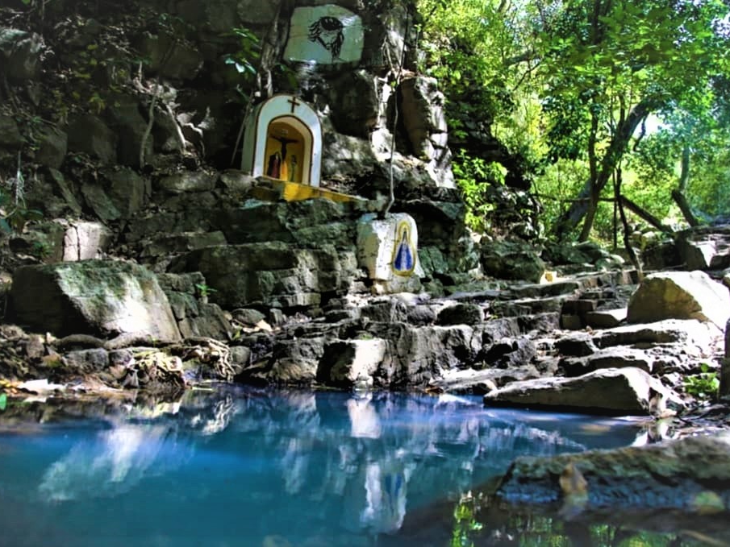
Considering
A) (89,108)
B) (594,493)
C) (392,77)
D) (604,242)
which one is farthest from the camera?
(604,242)

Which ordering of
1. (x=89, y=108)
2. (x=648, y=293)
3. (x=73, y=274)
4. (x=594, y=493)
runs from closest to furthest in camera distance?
(x=594, y=493) → (x=73, y=274) → (x=648, y=293) → (x=89, y=108)

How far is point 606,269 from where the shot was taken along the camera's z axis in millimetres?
13443

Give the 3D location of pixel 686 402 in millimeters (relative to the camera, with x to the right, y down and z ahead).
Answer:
(2428, 977, 4395)

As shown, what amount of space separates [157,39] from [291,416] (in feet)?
36.6

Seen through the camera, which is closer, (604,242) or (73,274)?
(73,274)

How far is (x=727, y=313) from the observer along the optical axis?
6.07 m

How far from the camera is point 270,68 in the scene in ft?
46.8

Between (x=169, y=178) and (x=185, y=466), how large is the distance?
9.00 meters

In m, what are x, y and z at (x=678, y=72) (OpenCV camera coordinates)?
(5.08, -3.25, 9.40)

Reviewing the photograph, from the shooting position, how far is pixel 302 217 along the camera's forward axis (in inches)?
376

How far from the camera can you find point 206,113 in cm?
1289

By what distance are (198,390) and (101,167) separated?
262 inches

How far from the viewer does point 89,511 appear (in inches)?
78.9

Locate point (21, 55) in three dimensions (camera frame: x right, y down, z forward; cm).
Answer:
(-574, -364, 965)

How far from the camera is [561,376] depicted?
17.3ft

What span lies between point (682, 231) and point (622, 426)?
1015 centimetres

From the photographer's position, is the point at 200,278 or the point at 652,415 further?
the point at 200,278

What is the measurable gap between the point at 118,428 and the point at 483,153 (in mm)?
15536

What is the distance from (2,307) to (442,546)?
15.1 ft

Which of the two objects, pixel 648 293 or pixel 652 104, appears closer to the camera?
pixel 648 293

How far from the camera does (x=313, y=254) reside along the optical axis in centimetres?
834

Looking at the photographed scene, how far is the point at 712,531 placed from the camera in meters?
1.95
